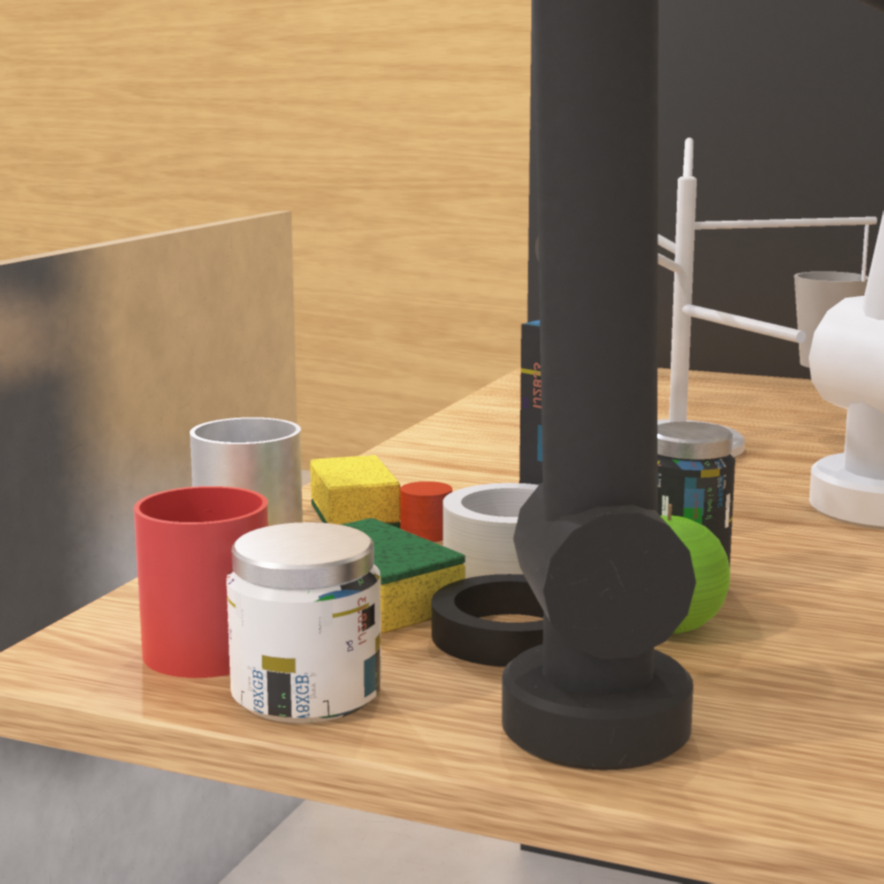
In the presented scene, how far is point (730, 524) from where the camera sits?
1018mm

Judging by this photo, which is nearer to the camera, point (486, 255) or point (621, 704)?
point (621, 704)

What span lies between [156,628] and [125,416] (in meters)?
0.803

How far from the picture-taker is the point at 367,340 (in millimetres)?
3785

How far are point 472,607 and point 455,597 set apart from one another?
0.026 meters

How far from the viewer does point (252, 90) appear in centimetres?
381.8

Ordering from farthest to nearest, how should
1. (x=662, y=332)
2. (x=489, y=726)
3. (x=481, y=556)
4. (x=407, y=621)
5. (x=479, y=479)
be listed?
(x=662, y=332), (x=479, y=479), (x=481, y=556), (x=407, y=621), (x=489, y=726)

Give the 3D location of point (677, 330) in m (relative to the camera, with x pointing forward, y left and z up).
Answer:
(1.393, -0.224, 0.107)

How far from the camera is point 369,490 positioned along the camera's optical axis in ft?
3.810

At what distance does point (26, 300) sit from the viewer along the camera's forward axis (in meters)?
1.479

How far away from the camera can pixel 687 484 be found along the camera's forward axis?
994 millimetres

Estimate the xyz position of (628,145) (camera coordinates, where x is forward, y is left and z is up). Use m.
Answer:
(0.712, -0.091, 0.144)

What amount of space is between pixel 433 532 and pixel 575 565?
40.4 centimetres

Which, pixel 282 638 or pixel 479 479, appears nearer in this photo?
pixel 282 638

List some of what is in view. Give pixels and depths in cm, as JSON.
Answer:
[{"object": "cylinder", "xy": [423, 508], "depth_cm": 113.9}, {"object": "mug", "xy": [190, 575], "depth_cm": 87.4}]

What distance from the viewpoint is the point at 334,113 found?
145.36 inches

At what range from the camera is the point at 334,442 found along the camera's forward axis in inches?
154.14

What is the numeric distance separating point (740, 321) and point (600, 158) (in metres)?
0.629
